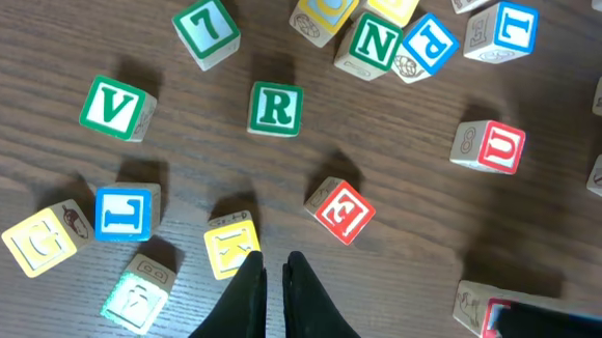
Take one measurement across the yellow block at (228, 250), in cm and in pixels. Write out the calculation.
Real span: about 3.0 cm
Endpoints: (208, 256), (258, 242)
Span in the image = sqrt((258 - 208)^2 + (256 - 242)^2) = 52 px
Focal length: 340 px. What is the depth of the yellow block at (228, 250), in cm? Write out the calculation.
Depth = focal length * real span / span in the image = 340 * 3.0 / 52 = 19.6 cm
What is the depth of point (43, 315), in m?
0.215
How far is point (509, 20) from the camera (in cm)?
22.2
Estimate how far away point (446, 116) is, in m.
0.249
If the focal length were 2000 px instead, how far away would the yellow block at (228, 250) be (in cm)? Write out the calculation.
Depth = focal length * real span / span in the image = 2000 * 3.0 / 52 = 115.4 cm
